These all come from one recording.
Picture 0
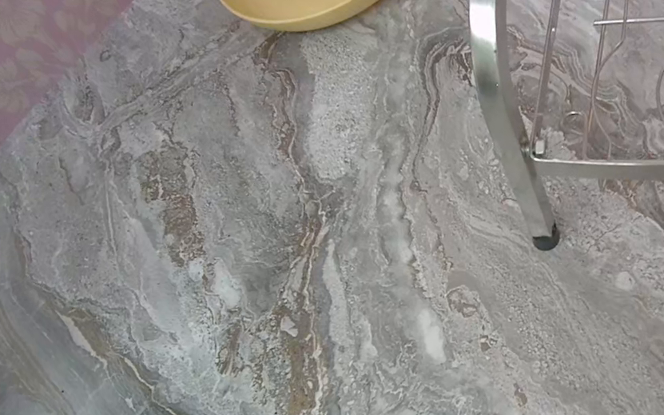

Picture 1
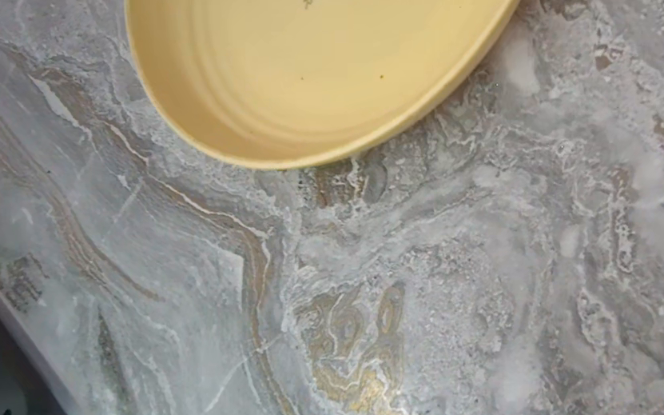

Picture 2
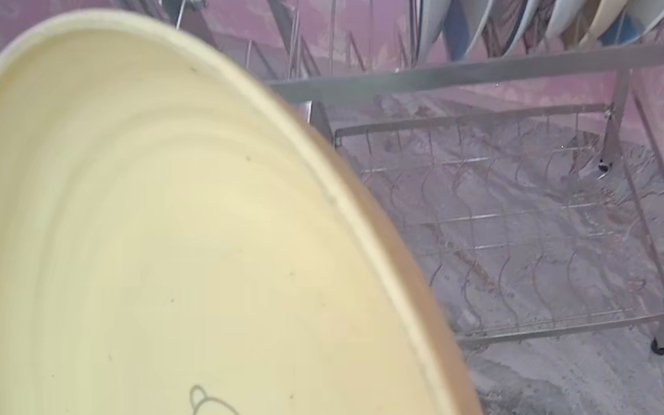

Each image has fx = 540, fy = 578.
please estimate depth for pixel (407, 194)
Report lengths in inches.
Pixel (407, 194) sits about 25.4 inches away.
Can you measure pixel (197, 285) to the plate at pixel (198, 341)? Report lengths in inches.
My estimate is 0.6 inches.
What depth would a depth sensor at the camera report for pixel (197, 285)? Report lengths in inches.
Approximately 5.8 inches.
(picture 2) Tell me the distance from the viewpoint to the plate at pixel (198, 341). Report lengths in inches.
That's 5.9 inches.
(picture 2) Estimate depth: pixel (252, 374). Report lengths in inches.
5.5 inches from the camera.
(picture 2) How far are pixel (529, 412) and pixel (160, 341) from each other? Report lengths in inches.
The distance is about 15.3 inches.
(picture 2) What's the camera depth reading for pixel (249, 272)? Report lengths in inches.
Somewhere near 5.2 inches.
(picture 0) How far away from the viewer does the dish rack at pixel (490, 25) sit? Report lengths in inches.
It's about 8.3 inches away.
